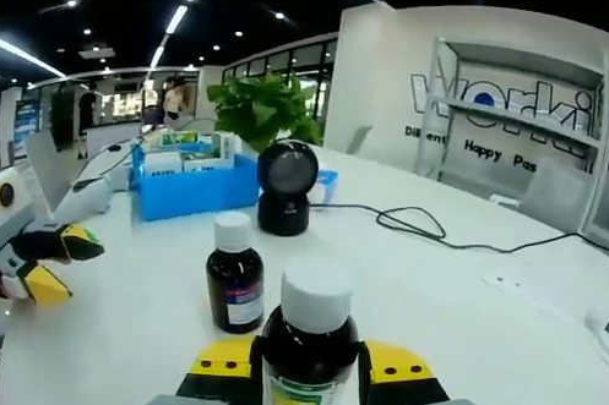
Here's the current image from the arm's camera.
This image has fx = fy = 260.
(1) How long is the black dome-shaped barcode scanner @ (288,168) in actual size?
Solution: close to 138 mm
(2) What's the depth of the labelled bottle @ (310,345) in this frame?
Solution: I'd say 98 mm.
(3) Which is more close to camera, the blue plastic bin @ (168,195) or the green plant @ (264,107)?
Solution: Going with the blue plastic bin.
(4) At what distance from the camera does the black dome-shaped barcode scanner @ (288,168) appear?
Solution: Estimated at 356 mm.
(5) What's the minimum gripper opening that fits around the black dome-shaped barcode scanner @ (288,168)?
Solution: 73 mm wide.
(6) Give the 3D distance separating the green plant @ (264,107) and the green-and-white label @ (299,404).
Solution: I get 667 mm.
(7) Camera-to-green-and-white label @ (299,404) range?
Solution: Approximately 106 mm.
